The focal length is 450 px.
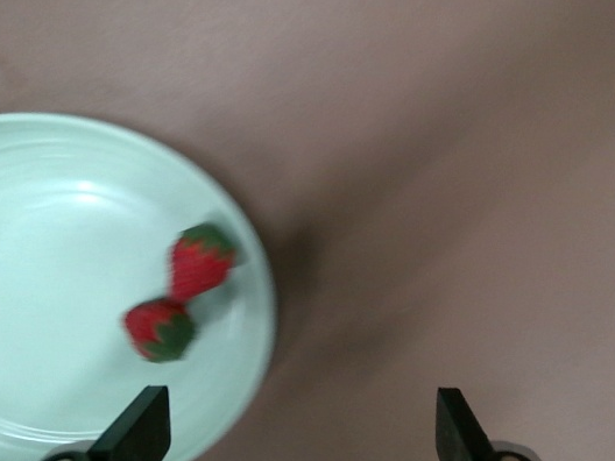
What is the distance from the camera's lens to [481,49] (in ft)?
0.788

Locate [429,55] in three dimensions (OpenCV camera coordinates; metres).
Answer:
(0.066, -0.094, 0.238)

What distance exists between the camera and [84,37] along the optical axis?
0.216m

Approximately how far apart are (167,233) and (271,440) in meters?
0.146

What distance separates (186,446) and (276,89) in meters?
0.203

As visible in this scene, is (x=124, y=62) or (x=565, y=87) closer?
(x=124, y=62)

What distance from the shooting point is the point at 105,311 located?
0.243 meters

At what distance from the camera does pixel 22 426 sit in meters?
0.248

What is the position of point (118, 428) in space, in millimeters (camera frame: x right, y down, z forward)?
(-51, 53, 124)

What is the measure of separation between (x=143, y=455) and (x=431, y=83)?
0.704 feet

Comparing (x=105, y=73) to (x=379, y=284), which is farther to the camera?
(x=379, y=284)

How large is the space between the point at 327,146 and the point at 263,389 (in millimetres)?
148

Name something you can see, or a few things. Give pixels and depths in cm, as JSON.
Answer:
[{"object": "plate", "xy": [39, 233], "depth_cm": 22.9}]

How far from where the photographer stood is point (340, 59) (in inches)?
9.16

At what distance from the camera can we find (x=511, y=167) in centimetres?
25.9

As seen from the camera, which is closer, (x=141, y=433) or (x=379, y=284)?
(x=141, y=433)

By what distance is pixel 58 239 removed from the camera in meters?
0.231

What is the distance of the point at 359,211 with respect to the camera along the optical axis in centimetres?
25.3
